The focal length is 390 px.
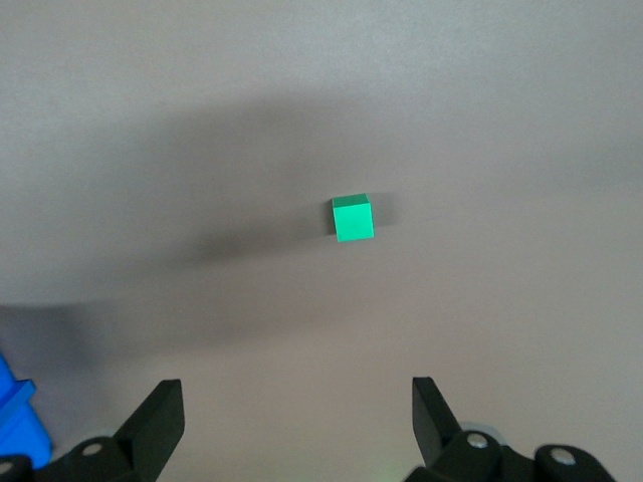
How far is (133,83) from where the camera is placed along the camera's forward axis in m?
0.358

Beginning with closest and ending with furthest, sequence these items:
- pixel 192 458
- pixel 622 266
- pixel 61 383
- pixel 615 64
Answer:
pixel 615 64 < pixel 622 266 < pixel 61 383 < pixel 192 458

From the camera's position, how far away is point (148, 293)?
445 mm

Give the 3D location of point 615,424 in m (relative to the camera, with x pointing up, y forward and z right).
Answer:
(-0.249, 0.527, 0.398)

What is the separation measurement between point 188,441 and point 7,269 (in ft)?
1.035

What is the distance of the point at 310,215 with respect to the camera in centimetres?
40.9

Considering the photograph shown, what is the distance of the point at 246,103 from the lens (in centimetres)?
36.5

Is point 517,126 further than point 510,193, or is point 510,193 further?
point 510,193

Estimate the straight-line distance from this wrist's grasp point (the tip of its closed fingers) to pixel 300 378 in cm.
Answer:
34.9

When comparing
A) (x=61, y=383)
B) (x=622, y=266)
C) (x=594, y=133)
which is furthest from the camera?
(x=61, y=383)

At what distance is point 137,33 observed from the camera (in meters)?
0.341

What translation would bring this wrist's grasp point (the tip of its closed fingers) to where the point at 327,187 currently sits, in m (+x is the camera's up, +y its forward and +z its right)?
(0.116, 0.234, 0.014)

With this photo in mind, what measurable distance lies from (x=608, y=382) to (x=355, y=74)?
497 mm

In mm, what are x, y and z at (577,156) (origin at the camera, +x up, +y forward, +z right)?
(87, 385, 253)

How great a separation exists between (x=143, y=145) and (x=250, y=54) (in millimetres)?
137

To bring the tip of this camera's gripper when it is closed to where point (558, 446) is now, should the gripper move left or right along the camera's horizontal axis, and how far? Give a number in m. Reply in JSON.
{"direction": "right", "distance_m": 0.071}

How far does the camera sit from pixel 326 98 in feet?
1.194

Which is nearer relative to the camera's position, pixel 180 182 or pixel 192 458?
pixel 180 182

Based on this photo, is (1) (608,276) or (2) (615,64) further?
(1) (608,276)

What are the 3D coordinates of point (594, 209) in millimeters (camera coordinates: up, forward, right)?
(35, 407, 285)

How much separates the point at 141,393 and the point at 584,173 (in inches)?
22.84

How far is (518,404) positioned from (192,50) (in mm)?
566

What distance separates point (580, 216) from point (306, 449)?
456 millimetres

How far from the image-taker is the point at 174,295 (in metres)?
0.446

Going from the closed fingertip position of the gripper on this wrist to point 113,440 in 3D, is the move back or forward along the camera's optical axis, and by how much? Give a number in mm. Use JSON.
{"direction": "back", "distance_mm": 57}

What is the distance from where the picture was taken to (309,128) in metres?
0.374

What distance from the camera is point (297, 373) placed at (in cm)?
49.1
